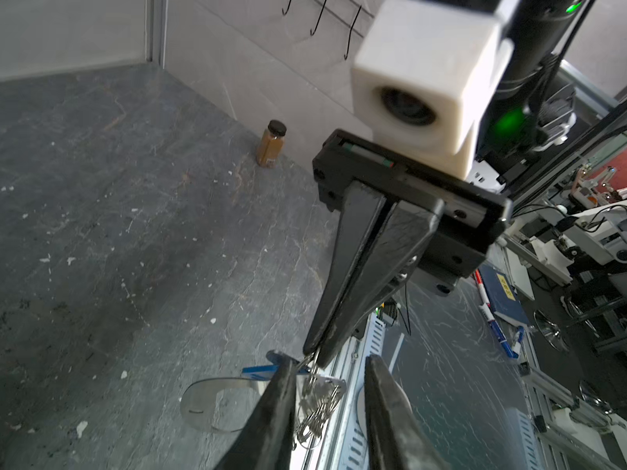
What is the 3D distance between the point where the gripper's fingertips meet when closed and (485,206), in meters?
0.100

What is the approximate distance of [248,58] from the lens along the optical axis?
0.698m

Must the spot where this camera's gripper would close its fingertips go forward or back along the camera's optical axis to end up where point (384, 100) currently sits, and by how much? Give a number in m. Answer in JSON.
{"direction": "back", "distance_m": 0.020}

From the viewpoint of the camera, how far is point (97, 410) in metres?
0.313

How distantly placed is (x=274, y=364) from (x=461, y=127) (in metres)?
0.124

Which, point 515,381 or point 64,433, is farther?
point 515,381

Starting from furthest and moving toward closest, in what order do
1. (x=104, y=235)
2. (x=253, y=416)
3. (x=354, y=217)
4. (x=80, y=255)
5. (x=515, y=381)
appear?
(x=515, y=381), (x=104, y=235), (x=80, y=255), (x=354, y=217), (x=253, y=416)

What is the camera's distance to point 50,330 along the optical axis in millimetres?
335

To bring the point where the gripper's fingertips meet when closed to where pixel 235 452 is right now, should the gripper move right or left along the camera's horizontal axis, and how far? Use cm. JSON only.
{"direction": "left", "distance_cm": 2.3}

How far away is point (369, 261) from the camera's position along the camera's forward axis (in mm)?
117

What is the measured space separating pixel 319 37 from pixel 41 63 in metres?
0.579

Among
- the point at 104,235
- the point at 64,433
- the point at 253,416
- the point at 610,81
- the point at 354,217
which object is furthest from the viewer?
the point at 610,81

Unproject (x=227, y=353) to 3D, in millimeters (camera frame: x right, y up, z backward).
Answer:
(-121, -158, -396)

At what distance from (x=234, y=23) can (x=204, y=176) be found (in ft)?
1.306

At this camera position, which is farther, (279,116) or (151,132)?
(279,116)

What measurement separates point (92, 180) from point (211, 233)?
0.204 meters

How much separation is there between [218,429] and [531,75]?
44.8 cm

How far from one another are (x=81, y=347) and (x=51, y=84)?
516 mm

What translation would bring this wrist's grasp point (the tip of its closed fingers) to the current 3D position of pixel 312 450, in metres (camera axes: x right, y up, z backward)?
(-0.006, -0.221, -0.269)

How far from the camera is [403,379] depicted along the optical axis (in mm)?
484

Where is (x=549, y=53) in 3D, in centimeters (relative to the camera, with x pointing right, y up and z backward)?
(14.1, 10.1, -14.3)

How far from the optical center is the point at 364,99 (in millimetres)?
79

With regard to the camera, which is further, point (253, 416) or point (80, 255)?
point (80, 255)

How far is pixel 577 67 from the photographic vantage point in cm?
46.3

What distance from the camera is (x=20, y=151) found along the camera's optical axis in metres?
0.443

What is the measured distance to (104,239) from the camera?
418mm

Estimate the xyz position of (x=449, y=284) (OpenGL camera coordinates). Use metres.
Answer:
(0.080, -0.027, -0.149)
